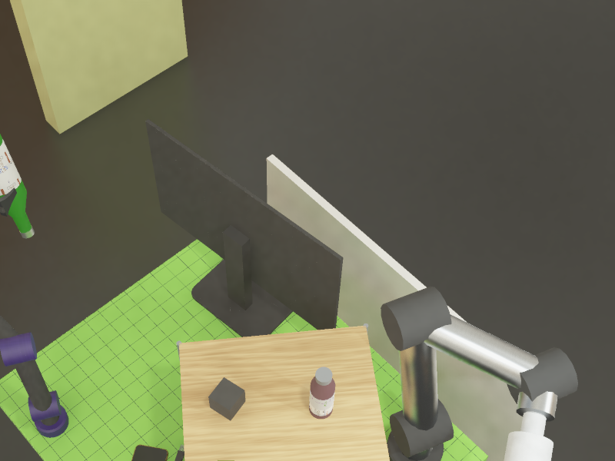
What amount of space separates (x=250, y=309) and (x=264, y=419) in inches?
19.34

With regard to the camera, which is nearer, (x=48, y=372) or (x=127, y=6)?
(x=48, y=372)

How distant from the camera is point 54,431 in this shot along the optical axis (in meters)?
2.015

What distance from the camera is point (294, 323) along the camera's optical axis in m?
2.213

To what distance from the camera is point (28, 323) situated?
3.175 meters

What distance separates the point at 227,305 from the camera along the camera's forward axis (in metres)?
2.225

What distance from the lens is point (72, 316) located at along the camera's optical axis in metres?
3.194

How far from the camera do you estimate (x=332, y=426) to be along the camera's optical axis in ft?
5.766

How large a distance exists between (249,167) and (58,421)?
67.36 inches

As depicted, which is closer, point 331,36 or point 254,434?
point 254,434

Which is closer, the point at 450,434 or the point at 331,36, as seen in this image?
the point at 450,434

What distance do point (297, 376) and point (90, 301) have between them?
1588 millimetres

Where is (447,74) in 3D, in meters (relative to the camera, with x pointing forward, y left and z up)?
(3.882, -0.571, 0.640)

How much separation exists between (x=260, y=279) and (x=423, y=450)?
51.7 cm

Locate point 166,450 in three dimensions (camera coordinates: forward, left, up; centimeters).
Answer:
(202.1, 30.0, -46.9)

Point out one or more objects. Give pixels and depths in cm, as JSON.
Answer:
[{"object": "bottle", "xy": [322, 393], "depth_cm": 168.0}]

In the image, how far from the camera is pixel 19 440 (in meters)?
2.941

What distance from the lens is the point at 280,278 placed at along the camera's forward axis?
80.22 inches
